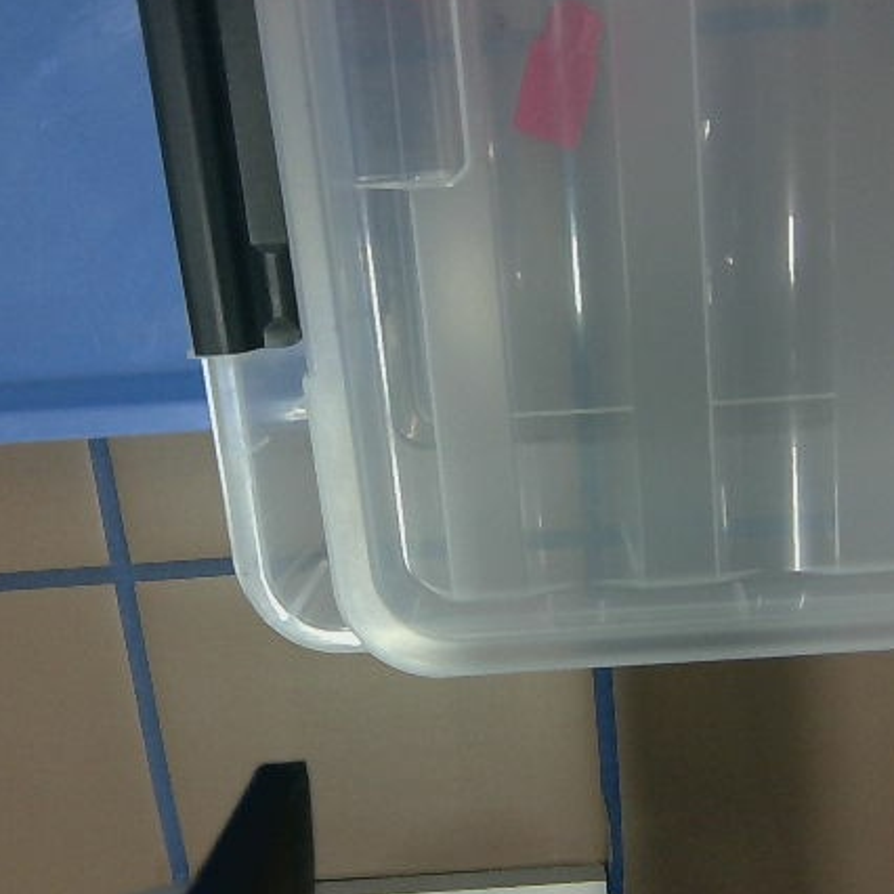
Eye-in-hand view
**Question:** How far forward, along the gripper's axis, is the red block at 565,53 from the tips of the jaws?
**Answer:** The forward distance from the fingertips along the gripper's pointing direction to the red block at 565,53 is 6in.

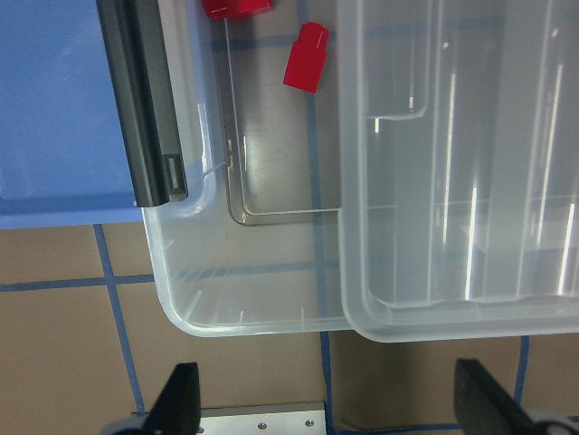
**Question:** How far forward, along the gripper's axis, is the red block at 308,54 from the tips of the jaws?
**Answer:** The forward distance from the fingertips along the gripper's pointing direction to the red block at 308,54 is 9in.

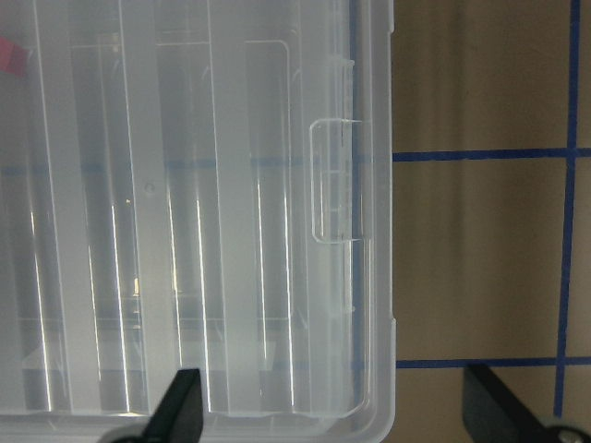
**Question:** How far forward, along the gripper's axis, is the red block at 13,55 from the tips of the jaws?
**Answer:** The forward distance from the fingertips along the gripper's pointing direction to the red block at 13,55 is 7in.

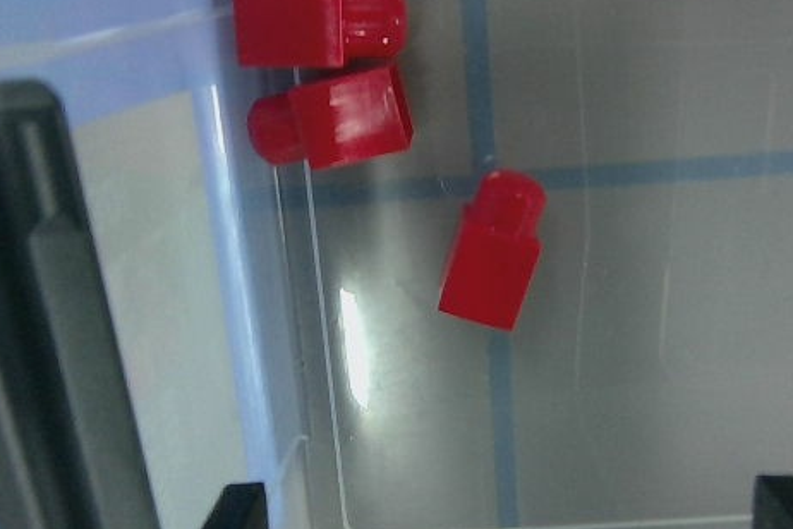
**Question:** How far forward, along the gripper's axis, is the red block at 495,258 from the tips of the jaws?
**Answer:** The forward distance from the fingertips along the gripper's pointing direction to the red block at 495,258 is 6in.

